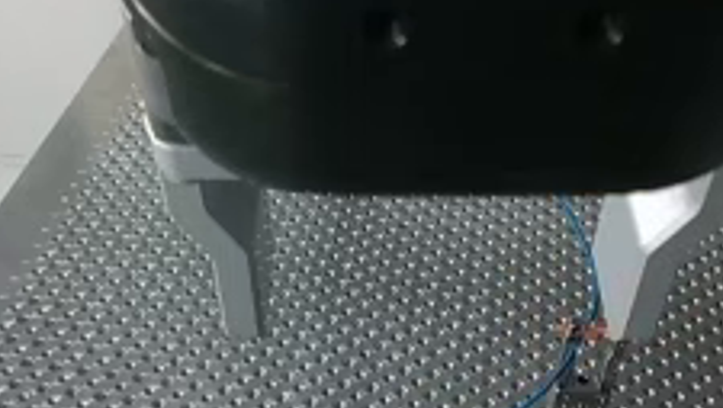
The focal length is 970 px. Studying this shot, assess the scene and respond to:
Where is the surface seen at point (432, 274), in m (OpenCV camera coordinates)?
(0.055, 0.055, 0.761)

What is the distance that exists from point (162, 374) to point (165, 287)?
0.289ft

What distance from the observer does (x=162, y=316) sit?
71.6 centimetres

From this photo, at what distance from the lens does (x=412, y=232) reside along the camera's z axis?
80.0 cm

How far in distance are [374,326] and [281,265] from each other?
0.321ft

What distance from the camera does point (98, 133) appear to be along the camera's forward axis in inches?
35.38

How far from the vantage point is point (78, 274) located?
29.45 inches

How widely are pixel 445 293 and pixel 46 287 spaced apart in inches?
11.88

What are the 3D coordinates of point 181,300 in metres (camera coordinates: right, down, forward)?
(-0.135, 0.073, 0.730)

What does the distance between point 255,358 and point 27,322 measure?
0.170m

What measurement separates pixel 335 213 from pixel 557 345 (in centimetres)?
22.1

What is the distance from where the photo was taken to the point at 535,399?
661 mm

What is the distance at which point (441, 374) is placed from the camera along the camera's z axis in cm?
68.0

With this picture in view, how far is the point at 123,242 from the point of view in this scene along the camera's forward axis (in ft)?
2.556

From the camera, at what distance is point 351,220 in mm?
810

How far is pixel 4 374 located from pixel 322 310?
0.228 metres

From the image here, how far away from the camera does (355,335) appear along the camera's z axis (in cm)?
70.6

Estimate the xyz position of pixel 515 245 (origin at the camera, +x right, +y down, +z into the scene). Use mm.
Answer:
(125, 34, 792)
